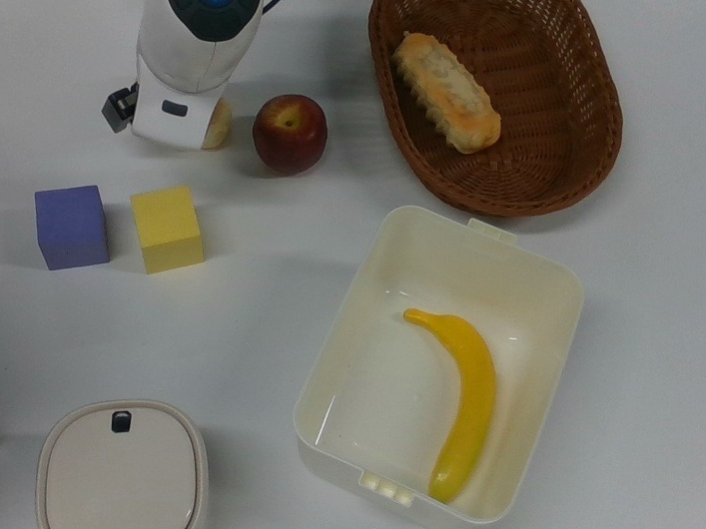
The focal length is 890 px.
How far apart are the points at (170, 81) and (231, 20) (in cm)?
12.4
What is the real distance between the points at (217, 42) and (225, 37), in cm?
0.7
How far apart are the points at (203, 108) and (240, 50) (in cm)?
10.9
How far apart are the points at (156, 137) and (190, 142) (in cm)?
2.9
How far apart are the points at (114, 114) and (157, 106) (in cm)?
12.6
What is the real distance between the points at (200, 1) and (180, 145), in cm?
17.2
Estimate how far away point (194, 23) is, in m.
0.626
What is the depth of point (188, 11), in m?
0.622
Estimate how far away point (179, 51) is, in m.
0.657
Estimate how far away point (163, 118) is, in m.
0.761
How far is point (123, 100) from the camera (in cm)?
85.0
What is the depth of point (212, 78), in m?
0.733
